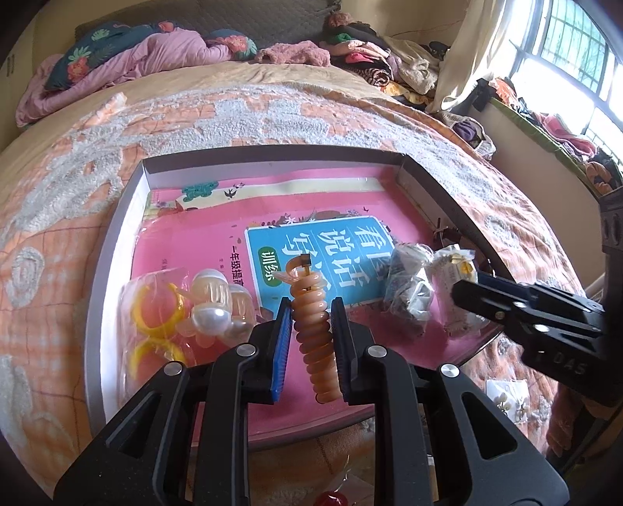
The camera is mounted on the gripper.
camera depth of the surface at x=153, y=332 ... 0.107 meters
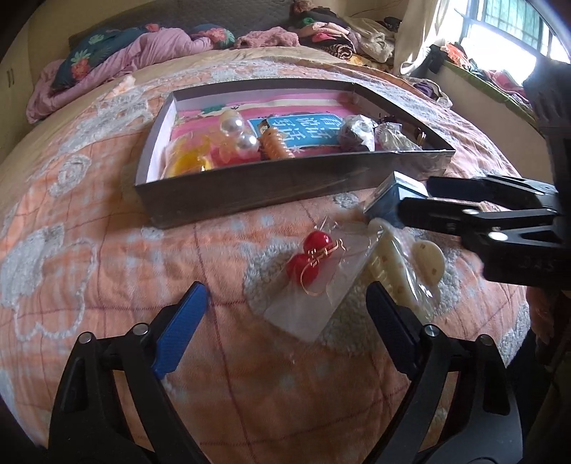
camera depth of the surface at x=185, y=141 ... 0.182 meters
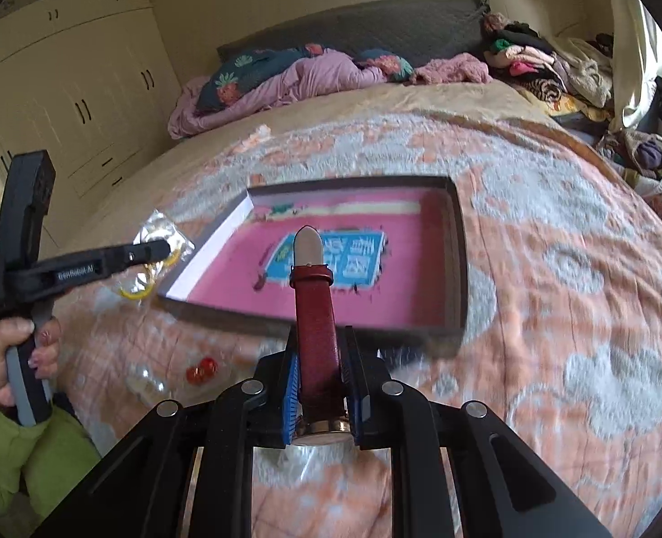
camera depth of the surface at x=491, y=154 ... 0.418 meters
